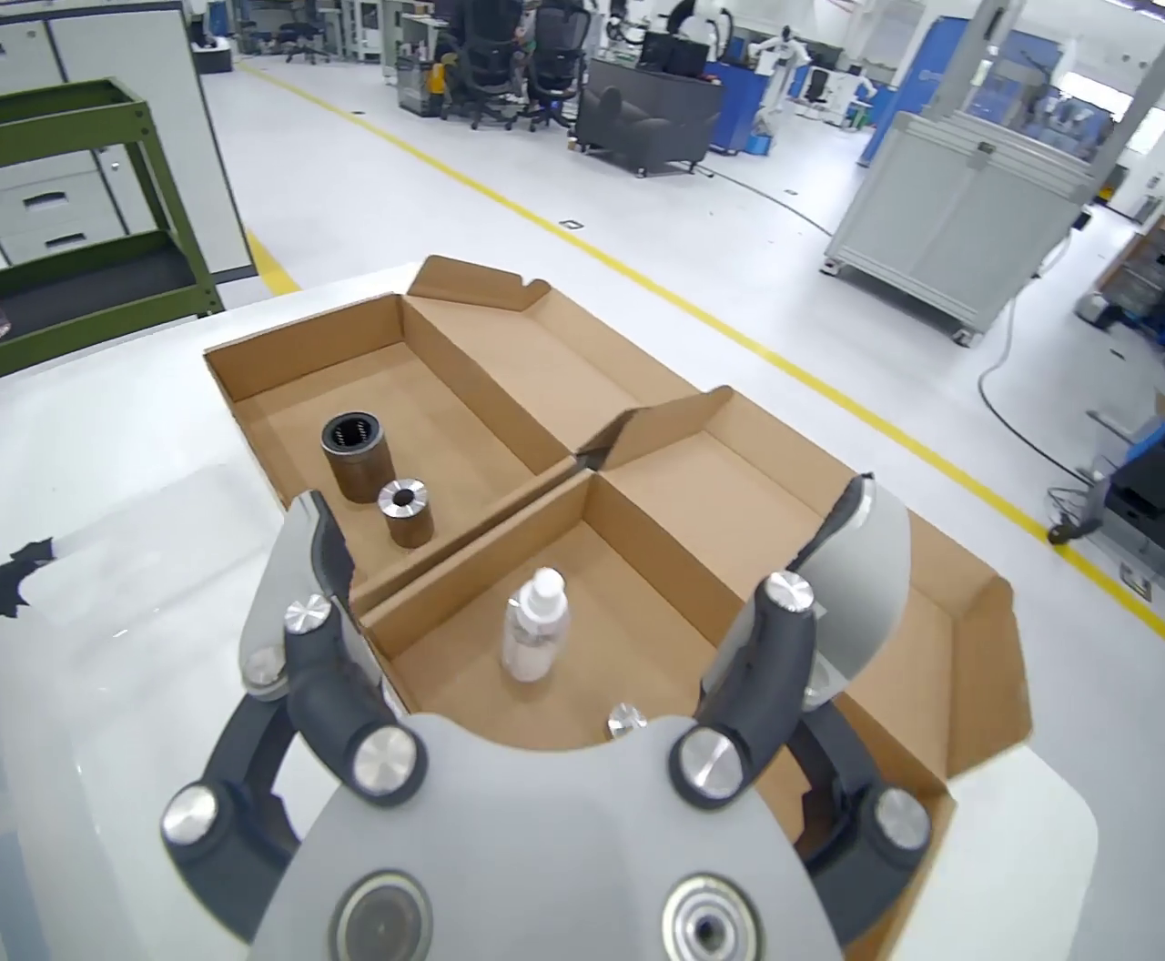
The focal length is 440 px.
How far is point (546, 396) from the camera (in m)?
0.449
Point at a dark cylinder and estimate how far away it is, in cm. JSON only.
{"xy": [353, 459], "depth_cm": 35.5}
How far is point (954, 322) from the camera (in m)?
2.175
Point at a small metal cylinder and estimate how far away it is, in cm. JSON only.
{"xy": [406, 516], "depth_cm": 34.3}
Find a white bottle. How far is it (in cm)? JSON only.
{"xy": [536, 627], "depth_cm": 24.5}
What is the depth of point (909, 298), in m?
2.261
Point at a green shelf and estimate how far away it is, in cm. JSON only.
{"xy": [167, 192], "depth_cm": 69.5}
